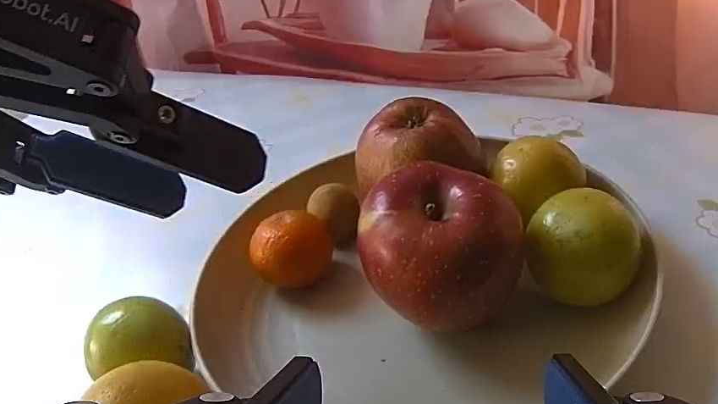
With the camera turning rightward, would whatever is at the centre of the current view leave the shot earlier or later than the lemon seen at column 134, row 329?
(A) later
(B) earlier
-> (A) later
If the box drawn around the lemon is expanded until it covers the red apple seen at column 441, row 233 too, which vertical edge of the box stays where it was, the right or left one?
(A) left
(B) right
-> (A) left
